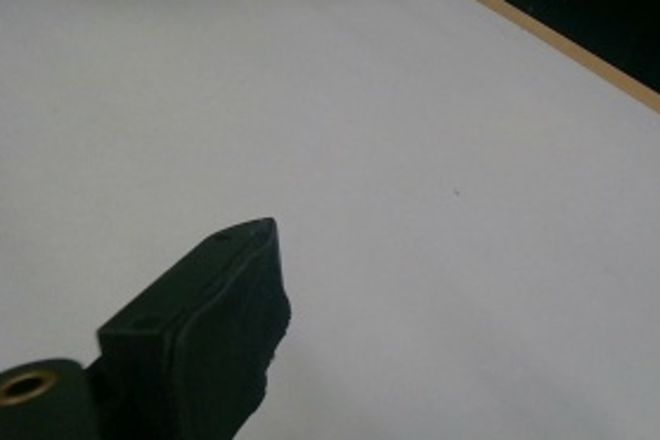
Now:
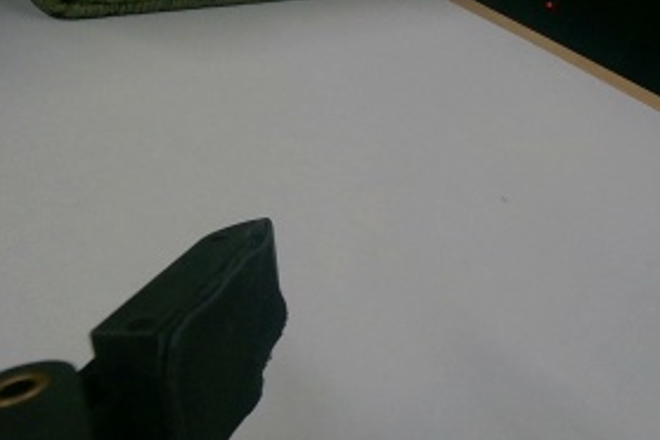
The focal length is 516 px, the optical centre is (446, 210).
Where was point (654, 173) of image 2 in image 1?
[630, 172]
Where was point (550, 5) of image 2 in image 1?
out of view
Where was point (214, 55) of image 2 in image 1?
[162, 20]
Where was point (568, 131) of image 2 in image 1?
[543, 122]
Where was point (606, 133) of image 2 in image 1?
[585, 126]
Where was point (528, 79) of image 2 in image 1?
[509, 64]
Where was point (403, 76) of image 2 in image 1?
[369, 54]
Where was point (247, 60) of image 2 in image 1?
[198, 27]
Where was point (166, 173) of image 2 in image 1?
[77, 145]
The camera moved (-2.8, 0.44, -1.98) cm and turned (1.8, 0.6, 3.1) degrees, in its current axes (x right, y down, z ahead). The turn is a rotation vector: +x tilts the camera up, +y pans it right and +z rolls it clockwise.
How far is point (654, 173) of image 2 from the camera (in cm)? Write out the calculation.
Same point in image 1: (630, 172)
Lens distortion: small
Without the rotation = (630, 172) rotated by (-1.8, -0.6, -3.1) degrees = (622, 179)
Shift in x = 622 - 654 = -32 px
Pixels from centre = 622 - 446 = 176 px
Depth = (focal length · move right - pixels from centre · move ahead) / shift = (516 · (-2.8) - 176 · (-1.98)) / (-32) = (-1444.8 - (-348.48)) / (-32) = -1096.32 / (-32) = 34.3 cm
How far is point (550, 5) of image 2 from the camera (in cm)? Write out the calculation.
Same point in image 1: out of view, so can't triangulate
Depth ≈ 185.5 cm
